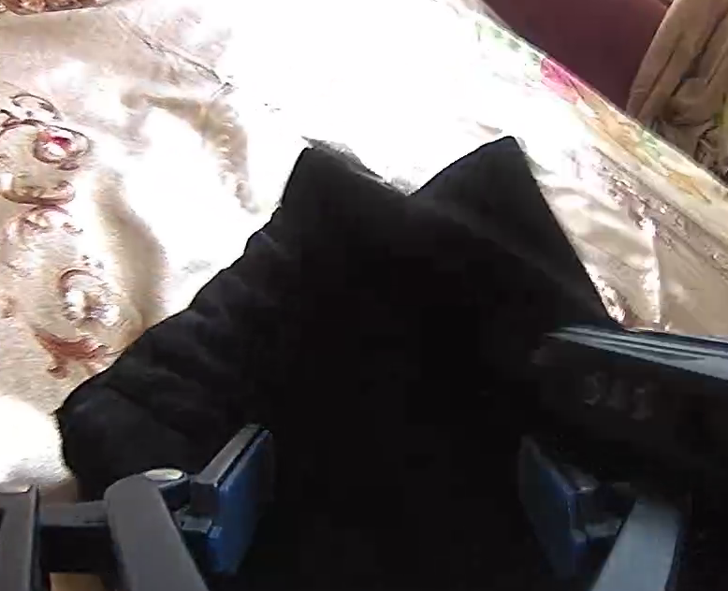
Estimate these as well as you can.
Q: How far away does the point at (72, 65) sit from the point where this was shot, in metres? Digits only.
A: 0.351
Q: Could you estimate how far the point at (601, 29) is from the camera, in metres? Digits only.
A: 2.014
Q: How far is it from the point at (220, 366) over to the point at (28, 37), in metres? Digits only.
A: 0.291
Q: Hey, which is nearer the camera, the point at (720, 68) or the point at (131, 243)?
A: point at (131, 243)
Q: Work out how far the point at (28, 37) is from the camera's viewpoint. I need it in metres. Digits only.
A: 0.351
Q: how far between the point at (601, 29) and the point at (131, 243)
I need it in metres. Digits only.
A: 2.106
